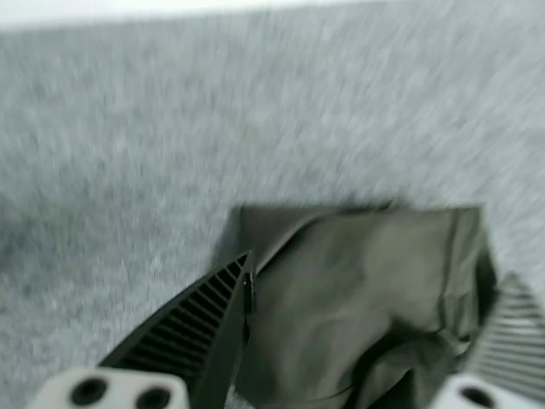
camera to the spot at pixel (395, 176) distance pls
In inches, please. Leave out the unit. 11.9
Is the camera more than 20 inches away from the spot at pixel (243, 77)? No.
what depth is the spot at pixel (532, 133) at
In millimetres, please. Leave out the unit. 331
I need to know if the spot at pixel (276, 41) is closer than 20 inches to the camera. Yes.
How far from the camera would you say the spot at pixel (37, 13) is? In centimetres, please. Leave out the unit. 27.6
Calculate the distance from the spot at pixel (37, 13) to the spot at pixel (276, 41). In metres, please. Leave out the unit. 0.172
